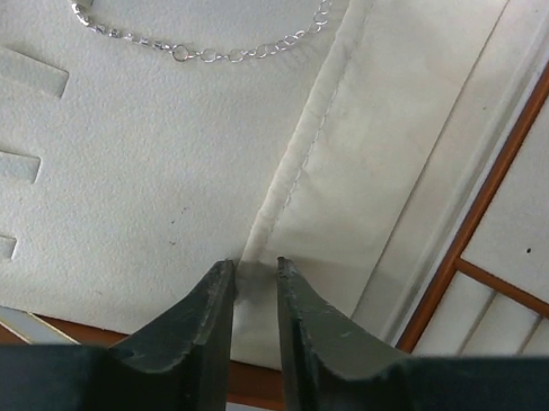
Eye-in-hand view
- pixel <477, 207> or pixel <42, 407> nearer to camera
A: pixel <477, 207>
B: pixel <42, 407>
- B: pixel <42, 407>
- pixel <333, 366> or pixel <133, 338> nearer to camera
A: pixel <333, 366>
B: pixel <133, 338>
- A: pixel <333, 366>
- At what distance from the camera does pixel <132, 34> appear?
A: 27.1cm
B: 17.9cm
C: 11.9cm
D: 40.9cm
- C: 11.9cm
